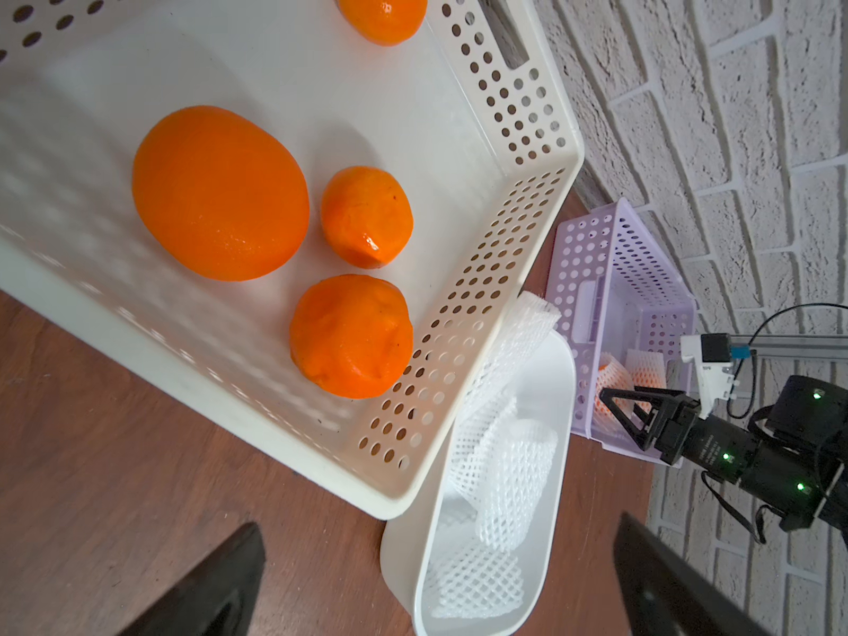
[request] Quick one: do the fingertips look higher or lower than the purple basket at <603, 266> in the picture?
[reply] In the picture, the fingertips appear lower than the purple basket at <603, 266>.
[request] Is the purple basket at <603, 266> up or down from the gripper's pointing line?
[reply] In gripper coordinates, the vertical direction toward the purple basket at <603, 266> is down.
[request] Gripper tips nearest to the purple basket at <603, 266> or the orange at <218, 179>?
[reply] Checking the purple basket at <603, 266> against the orange at <218, 179>, the one nearer my gripper is the orange.
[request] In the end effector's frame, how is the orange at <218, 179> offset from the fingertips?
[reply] The TCP reaches the orange at <218, 179> after a tool-frame translation of 100 mm to the left, 71 mm up and 109 mm forward.
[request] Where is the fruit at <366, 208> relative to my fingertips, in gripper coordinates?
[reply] The fingertips will meet the fruit at <366, 208> after a gripper-frame move of 47 mm to the left, 50 mm up and 166 mm forward.
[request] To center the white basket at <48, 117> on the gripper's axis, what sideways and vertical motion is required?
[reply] The alignment correction needed for the white basket at <48, 117> in the gripper frame is 180 mm to the left and 95 mm up.
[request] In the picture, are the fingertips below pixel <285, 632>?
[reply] No.
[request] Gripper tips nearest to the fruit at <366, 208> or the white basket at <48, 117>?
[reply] Checking the fruit at <366, 208> against the white basket at <48, 117>, the one nearer my gripper is the fruit.
